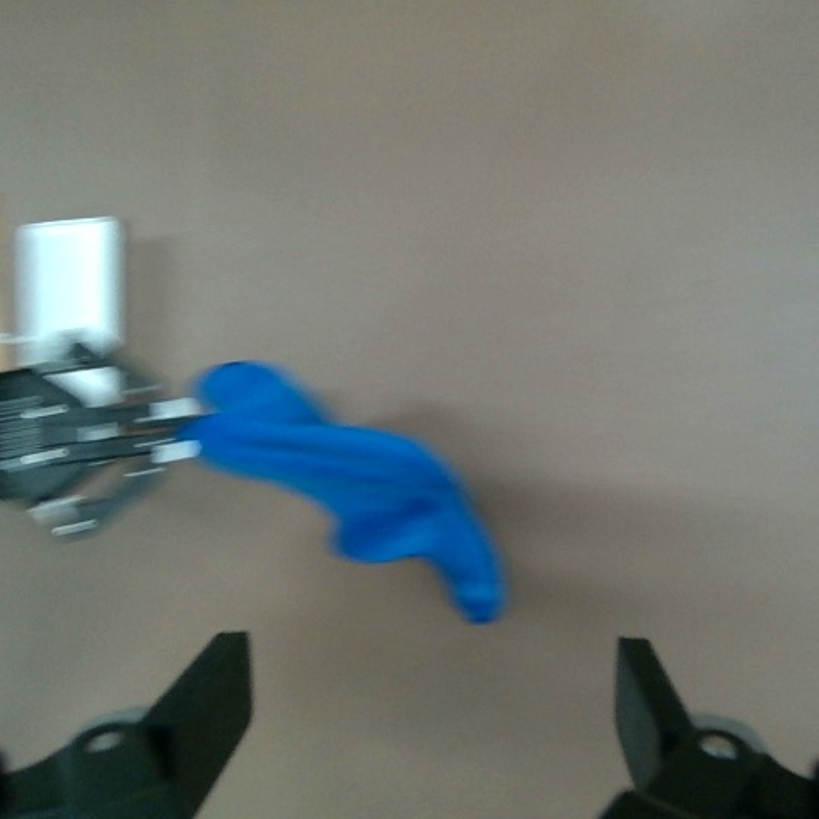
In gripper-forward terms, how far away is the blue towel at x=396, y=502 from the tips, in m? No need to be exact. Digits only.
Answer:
0.28
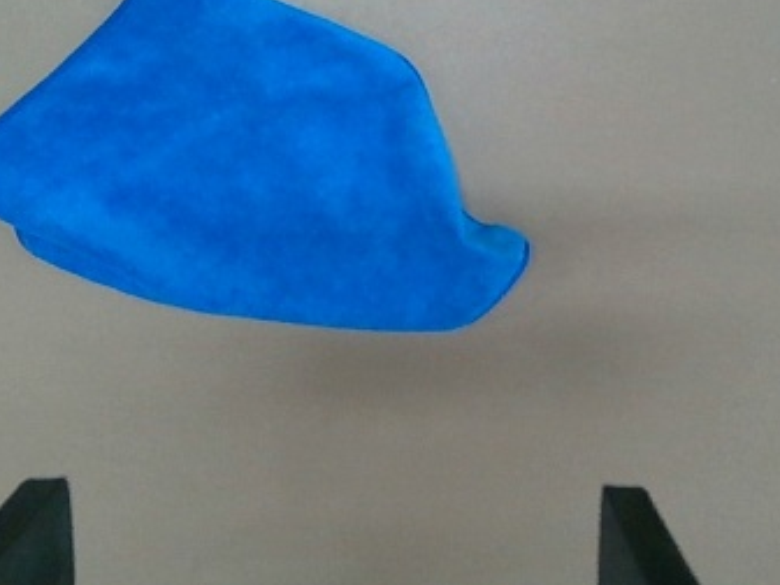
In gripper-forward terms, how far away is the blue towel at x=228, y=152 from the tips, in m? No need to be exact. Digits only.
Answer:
0.40
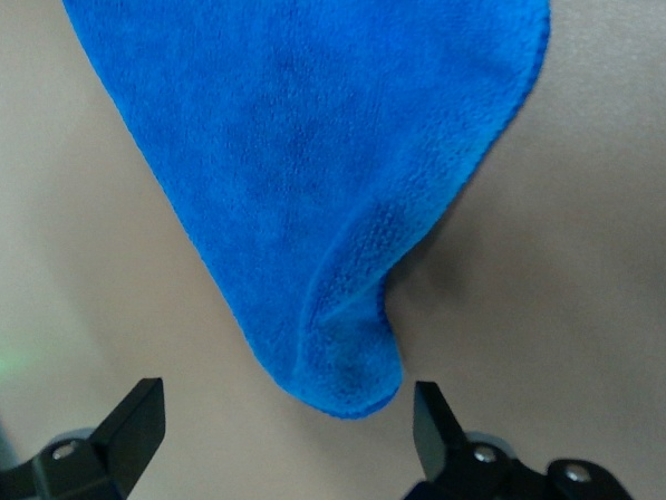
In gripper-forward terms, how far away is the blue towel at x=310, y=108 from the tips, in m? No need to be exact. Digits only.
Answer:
0.02
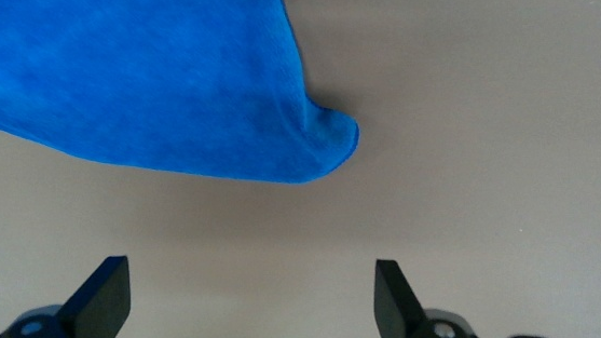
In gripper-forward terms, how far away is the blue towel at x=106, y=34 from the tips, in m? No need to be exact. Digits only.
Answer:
0.15
